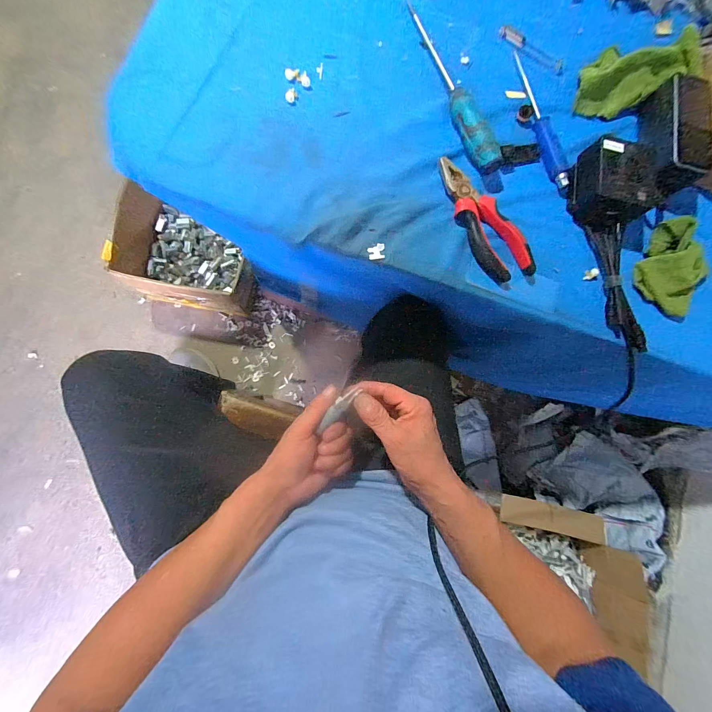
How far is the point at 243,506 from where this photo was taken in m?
0.318

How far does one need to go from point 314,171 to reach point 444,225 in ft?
0.528

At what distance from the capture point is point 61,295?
90.7 centimetres

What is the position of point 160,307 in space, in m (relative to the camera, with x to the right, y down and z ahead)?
(-0.558, -0.138, 0.916)

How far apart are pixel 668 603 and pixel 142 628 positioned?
3.301 feet

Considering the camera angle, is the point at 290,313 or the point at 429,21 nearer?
the point at 429,21

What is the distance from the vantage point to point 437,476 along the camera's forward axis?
0.311m

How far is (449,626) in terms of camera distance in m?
0.236

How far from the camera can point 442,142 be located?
14.91 inches

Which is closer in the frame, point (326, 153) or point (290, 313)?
point (326, 153)

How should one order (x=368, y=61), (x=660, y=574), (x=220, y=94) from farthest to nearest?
1. (x=660, y=574)
2. (x=368, y=61)
3. (x=220, y=94)

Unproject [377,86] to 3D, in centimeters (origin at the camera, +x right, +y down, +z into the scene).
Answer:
(2.6, -32.6, 38.7)

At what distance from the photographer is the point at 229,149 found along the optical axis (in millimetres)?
353

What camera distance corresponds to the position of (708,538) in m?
0.662

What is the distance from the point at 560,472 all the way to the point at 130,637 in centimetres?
95.5

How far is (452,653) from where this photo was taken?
213mm

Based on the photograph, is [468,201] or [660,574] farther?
[660,574]

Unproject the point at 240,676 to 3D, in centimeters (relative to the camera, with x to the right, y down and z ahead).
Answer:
(-8.1, 22.6, 22.6)

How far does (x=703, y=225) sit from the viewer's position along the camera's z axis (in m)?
0.426

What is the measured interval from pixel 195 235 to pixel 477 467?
1.045m

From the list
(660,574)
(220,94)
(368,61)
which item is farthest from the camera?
(660,574)

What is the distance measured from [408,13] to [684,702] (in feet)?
4.193

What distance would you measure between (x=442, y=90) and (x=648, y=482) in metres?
0.926
